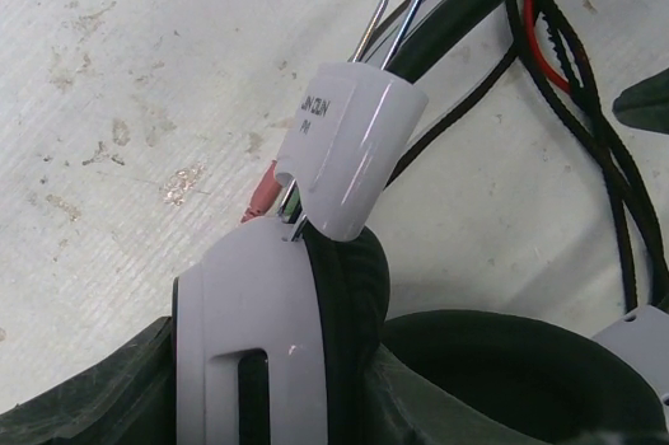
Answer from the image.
[request] Relative to the ear cushion at (350, 268), which way is the ear cup at (525, 370) in the photo: right or left?
[reply] right
[request] With respect to the camera, is the ear cup at (525, 370) moved farther or closer when it's brought to the ear cushion at (350, 268)?
[reply] closer
[request] Which way, up or down in the image, would the ear cushion at (350, 268) have to slide to end up at the ear cup at (525, 370)?
[reply] down
